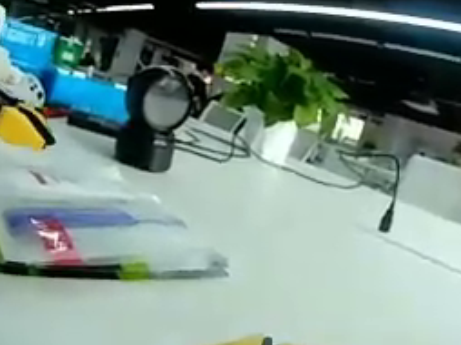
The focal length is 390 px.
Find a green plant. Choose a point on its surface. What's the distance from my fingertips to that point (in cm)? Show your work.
Where the fingertips would meet: pixel (319, 313), depth ~ 12.8 cm
Green plant: pixel (280, 89), depth ~ 98.2 cm
Ahead = object depth - fingertip depth = 98.2 - 12.8 = 85.4 cm
Right of the fingertips ~ -2.9 cm
Down from the fingertips ~ -22.6 cm
Straight-line distance = sqrt(ahead**2 + right**2 + down**2) = sqrt(85.4**2 + (-2.9)**2 + (-22.6)**2) = 88.4 cm
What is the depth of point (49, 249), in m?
0.172
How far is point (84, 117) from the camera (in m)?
0.597
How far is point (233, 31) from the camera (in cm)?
520.1
